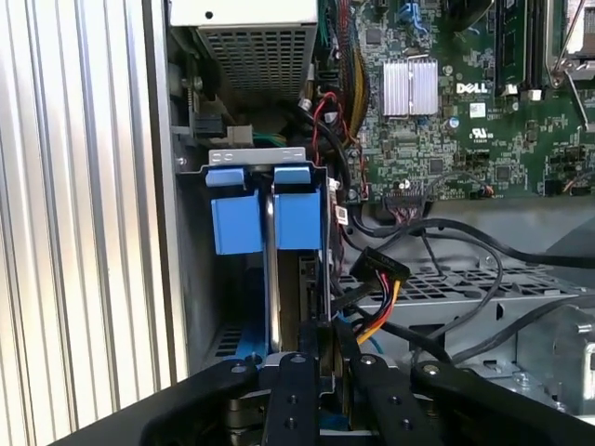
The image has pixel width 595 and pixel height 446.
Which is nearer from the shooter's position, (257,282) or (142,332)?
(257,282)

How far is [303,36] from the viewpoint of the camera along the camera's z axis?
0.168 meters

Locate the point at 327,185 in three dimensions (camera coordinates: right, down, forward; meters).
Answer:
(0.014, -0.020, 0.176)

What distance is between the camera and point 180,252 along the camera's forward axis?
0.548 feet

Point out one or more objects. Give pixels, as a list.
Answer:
- black disk wire connector (381, 270)

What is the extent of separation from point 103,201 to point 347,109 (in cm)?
22.8

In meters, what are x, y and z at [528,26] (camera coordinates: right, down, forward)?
(0.182, -0.159, 0.288)

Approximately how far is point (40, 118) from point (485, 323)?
38.7cm

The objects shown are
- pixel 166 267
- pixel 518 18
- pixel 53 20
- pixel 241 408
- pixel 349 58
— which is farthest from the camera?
pixel 53 20

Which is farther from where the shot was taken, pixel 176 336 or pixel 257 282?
pixel 257 282

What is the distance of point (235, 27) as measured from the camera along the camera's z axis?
0.510 feet

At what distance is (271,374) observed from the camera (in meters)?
0.111

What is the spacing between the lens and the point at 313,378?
0.101 m

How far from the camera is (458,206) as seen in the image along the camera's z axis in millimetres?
322

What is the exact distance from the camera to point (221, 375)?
0.104m

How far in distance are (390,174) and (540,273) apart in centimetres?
14.4

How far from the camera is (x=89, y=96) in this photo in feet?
1.029

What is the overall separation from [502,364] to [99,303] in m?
0.332
